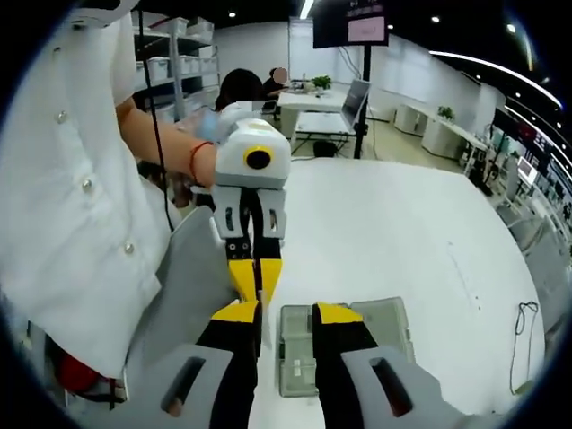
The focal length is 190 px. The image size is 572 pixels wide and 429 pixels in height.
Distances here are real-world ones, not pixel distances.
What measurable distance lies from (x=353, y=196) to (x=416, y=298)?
36.2cm

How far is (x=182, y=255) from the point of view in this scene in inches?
11.01

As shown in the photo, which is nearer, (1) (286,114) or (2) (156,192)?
(2) (156,192)

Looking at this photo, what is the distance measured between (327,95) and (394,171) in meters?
2.45

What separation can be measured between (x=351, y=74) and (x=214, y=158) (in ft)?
16.68

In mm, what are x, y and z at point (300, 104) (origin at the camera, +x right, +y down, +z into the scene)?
(157, -1221, 1852)

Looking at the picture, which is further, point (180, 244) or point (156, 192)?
point (180, 244)

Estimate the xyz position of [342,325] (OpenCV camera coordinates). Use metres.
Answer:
(0.027, 0.052, 0.076)

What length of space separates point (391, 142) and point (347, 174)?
3.19 m

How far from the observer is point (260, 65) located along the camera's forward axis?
3.41 metres

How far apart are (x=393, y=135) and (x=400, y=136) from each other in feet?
0.63

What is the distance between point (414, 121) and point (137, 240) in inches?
203.16

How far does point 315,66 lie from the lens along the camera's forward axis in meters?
3.60

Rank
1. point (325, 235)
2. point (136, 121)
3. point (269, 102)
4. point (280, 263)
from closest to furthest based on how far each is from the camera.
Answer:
point (280, 263), point (136, 121), point (325, 235), point (269, 102)

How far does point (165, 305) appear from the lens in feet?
0.72

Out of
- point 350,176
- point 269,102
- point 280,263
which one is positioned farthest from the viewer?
point 269,102

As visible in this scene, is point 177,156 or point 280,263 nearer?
point 280,263

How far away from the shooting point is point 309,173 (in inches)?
26.62

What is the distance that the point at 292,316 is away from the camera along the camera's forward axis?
31.7 centimetres

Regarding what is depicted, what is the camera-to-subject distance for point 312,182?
2.083ft

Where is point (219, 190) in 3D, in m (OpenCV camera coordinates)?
(-0.069, -0.025, 0.188)

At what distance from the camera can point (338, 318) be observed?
0.08 metres

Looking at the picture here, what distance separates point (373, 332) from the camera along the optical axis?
26.0 centimetres
